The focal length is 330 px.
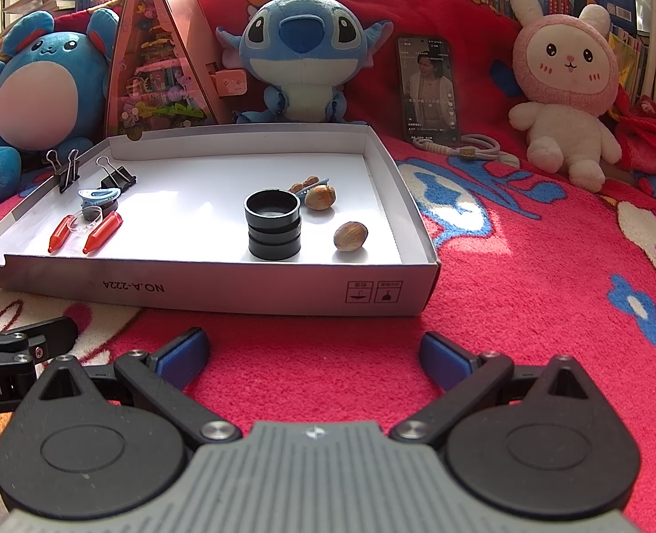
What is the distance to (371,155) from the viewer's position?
304mm

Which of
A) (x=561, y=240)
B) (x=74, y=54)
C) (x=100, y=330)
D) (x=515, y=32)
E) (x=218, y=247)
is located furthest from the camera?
(x=515, y=32)

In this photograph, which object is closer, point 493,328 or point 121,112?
point 493,328

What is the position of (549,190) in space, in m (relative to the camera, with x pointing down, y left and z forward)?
(-0.082, -0.248, 0.306)

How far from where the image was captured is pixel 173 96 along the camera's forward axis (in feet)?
1.110

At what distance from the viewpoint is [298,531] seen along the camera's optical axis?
34 mm

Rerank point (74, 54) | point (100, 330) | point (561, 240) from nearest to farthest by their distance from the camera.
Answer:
point (100, 330), point (561, 240), point (74, 54)

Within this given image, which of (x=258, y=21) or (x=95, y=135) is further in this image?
(x=95, y=135)

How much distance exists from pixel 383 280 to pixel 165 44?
0.382 meters

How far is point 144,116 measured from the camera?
13.67 inches

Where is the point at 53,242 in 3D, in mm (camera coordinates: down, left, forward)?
(-15, 204, 186)

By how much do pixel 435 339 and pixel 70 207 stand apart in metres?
0.310

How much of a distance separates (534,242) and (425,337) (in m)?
0.156

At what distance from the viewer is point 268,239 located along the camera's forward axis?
194 millimetres

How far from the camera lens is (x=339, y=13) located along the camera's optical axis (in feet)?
0.951

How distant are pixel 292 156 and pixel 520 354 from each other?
10.68 inches

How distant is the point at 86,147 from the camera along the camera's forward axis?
1.121ft

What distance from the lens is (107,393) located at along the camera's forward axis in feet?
0.240

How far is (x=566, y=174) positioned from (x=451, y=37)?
0.809 feet

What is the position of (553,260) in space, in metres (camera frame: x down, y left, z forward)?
(-0.003, -0.172, 0.212)

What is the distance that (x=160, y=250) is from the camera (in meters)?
0.199

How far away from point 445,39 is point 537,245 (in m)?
0.337

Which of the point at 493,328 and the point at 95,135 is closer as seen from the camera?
the point at 493,328
